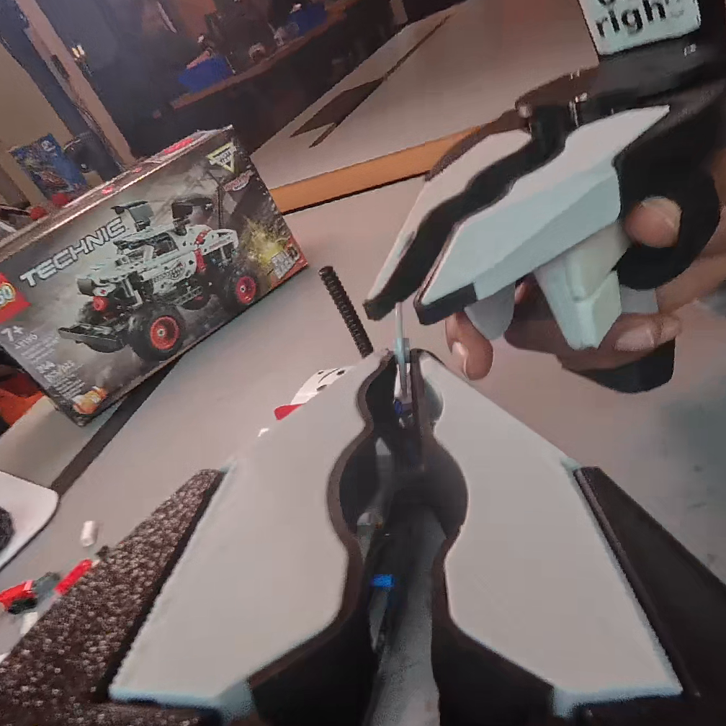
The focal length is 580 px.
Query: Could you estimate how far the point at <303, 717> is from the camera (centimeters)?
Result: 6.8
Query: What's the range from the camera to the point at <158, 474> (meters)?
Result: 0.415
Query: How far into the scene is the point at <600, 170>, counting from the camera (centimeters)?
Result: 15.4
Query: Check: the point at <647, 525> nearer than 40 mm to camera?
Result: No
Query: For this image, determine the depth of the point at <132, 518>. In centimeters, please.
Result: 38.5
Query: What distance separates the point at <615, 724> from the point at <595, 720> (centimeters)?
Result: 0.2
